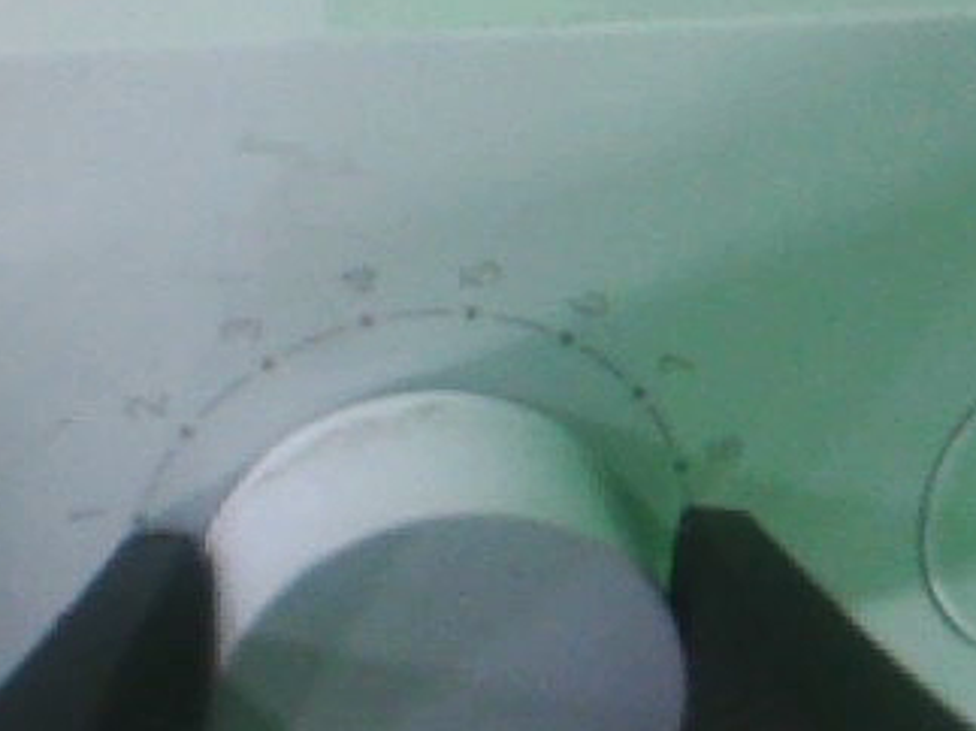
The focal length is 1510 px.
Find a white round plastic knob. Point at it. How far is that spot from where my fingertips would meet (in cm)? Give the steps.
Where the fingertips would meet: pixel (414, 639), depth ≈ 12.0 cm
White round plastic knob: pixel (442, 620), depth ≈ 10.6 cm
Ahead = object depth − fingertip depth = 10.6 − 12.0 = -1.4 cm
Right of the fingertips ≈ 0.2 cm
Down from the fingertips ≈ -0.5 cm
Straight-line distance = √(ahead² + right² + down²) = √((-1.4)² + 0.2² + (-0.5)²) = 1.5 cm
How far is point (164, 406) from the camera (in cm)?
11.3
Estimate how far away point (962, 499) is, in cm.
13.1
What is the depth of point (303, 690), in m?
0.106
